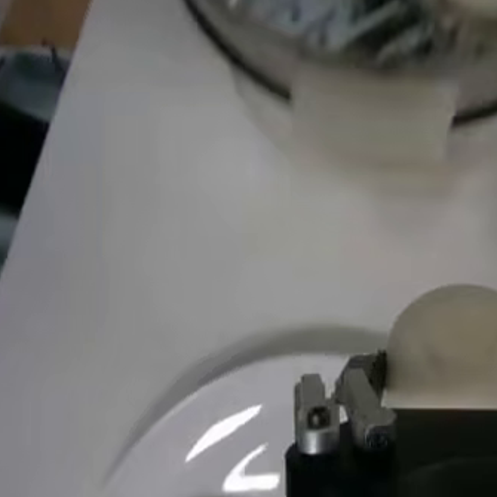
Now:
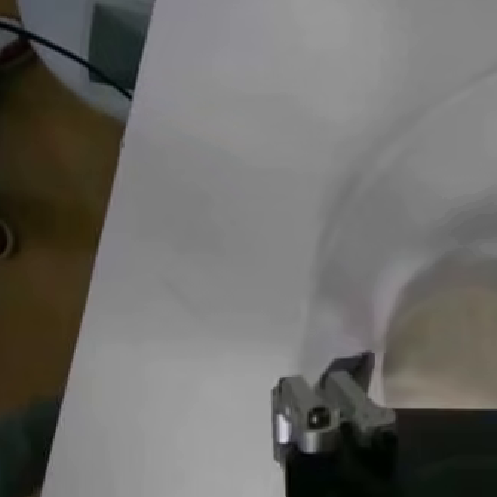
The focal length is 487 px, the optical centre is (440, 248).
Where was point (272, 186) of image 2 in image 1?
[54, 488]
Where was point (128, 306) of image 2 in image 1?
out of view
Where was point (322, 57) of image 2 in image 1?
[95, 395]
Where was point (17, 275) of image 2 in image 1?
out of view
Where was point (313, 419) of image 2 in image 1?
on the gripper
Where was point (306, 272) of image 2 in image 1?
out of view
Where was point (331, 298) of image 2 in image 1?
out of view
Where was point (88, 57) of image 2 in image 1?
out of view
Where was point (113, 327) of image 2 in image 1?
out of view
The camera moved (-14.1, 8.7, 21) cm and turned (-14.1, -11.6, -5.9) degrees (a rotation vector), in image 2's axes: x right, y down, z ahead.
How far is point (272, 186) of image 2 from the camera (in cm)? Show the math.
In image 1: (54, 488)
Lens distortion: small
Without the rotation = (54, 488) rotated by (14.1, 11.6, 5.9) degrees = (201, 306)
Shift in y = 306 − 186 = 120 px
Pixels from centre = 306 − 248 = 58 px
Depth = (focal length × move down − pixels from centre × move ahead) / shift = (487 × 8.7 − 58 × 21) / 120 = (4236.9 − 1218) / 120 = 3018.9 / 120 = 25.2 cm
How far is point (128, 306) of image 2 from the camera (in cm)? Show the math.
In image 1: out of view, so can't triangulate
Estimated depth ≈ 25.2 cm
